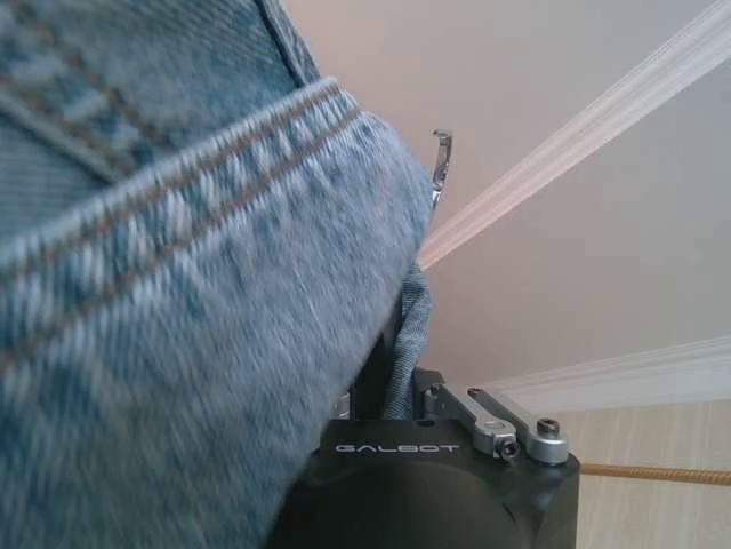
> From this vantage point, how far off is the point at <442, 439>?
4.9 in
